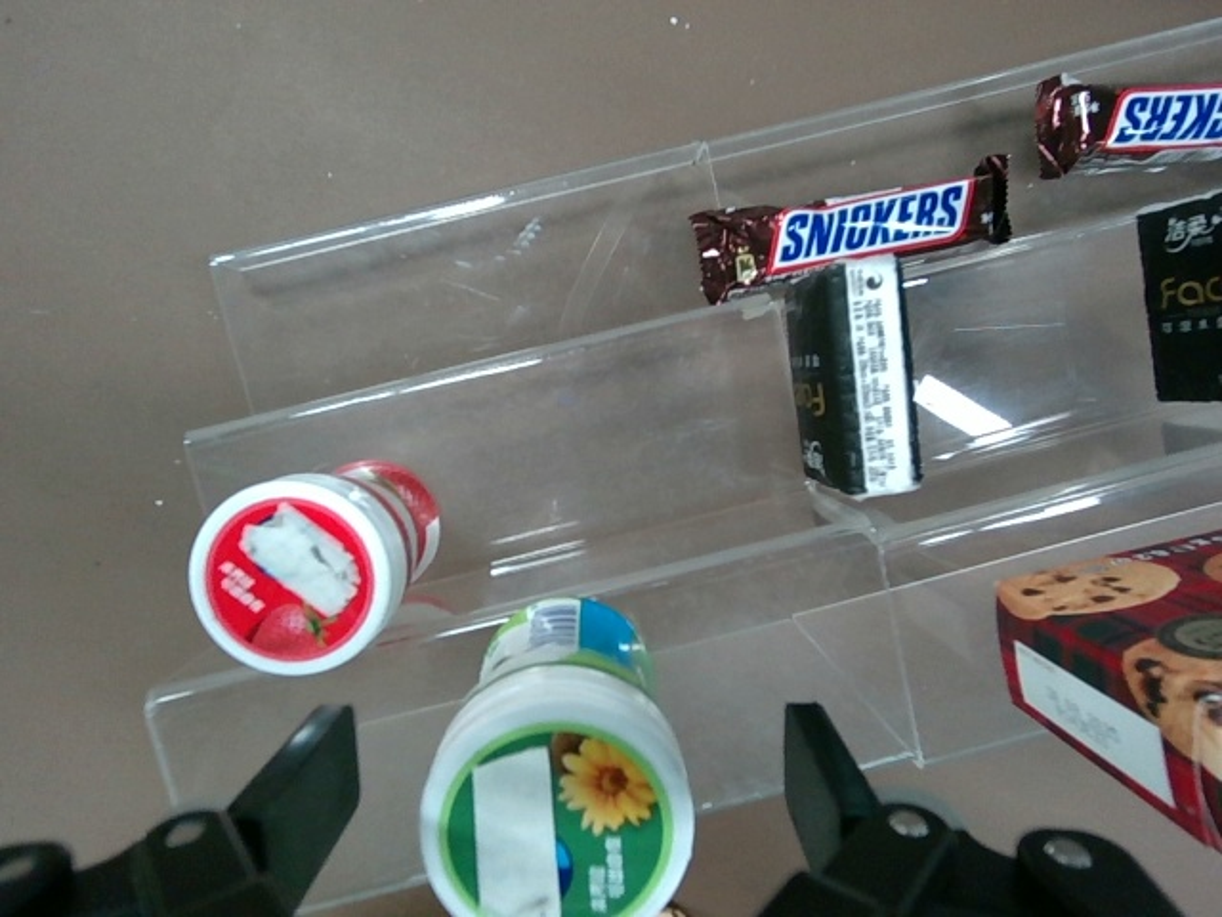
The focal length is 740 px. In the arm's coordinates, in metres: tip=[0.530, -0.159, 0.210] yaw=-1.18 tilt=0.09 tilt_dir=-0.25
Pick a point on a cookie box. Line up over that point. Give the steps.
Cookie box: at (1127, 660)
Going straight down, the gripper lands at: (573, 712)
Gap right in the image ≈ 0.129 m
Gap up in the image ≈ 0.002 m
Image right, in the arm's axes = (cos(yaw), sin(yaw)) = (cos(-1.18), sin(-1.18)) = (0.381, -0.925)
Image up, in the arm's axes = (-sin(yaw), cos(yaw)) = (0.925, 0.381)
Move = gap right × image right + gap up × image up = 0.129 × (0.381, -0.925) + 0.002 × (0.925, 0.381) = (0.051, -0.119) m
New position = tip + move = (0.530, -0.159) + (0.051, -0.119) = (0.581, -0.278) m
Distance to move = √(0.051² + (-0.119)²) = 0.129 m
Lined up before moving (within 0.02 m)? 0.129 ≥ 0.02, so no
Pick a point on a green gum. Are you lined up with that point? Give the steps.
Green gum: at (556, 782)
Going straight down, the gripper lands at: (573, 712)
Gap right in the image ≈ -0.004 m
Gap up in the image ≈ -0.009 m
Image right, in the arm's axes = (cos(yaw), sin(yaw)) = (cos(-1.18), sin(-1.18)) = (0.381, -0.925)
Image up, in the arm's axes = (-sin(yaw), cos(yaw)) = (0.925, 0.381)
Move = gap right × image right + gap up × image up = -0.004 × (0.381, -0.925) + (-0.009) × (0.925, 0.381) = (-0.010, 0.000) m
New position = tip + move = (0.530, -0.159) + (-0.010, 0.000) = (0.520, -0.159) m
Distance to move = √((-0.010)² + 0.000²) = 0.010 m
Lined up (within 0.02 m)? 0.010 < 0.02, so yes
